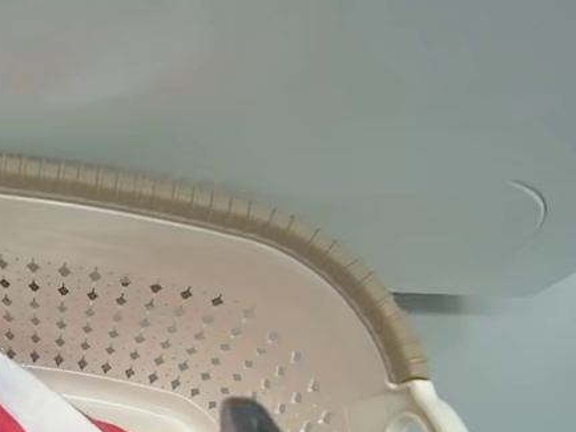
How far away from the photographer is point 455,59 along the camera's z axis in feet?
0.722

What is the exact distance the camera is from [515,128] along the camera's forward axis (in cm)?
26.1

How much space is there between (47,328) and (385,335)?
0.139 meters

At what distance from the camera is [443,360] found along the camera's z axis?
37.8 centimetres

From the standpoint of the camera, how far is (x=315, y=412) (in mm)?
207

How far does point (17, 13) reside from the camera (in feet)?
0.552

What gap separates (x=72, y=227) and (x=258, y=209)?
0.063 metres

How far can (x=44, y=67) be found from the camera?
18.6 centimetres

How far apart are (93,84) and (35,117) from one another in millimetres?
24

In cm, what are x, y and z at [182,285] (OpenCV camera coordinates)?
(-3.6, 2.4, 23.2)

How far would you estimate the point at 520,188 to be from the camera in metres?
0.302

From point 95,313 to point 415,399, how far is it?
0.421 feet

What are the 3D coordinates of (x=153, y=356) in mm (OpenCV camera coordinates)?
(-53, 58, 265)

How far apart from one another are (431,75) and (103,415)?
7.04 inches

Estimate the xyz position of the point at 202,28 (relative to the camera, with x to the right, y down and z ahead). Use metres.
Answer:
(-0.023, -0.049, 0.187)

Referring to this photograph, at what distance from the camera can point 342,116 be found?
9.28 inches

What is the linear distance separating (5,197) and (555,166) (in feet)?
0.676

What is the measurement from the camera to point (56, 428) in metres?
0.202
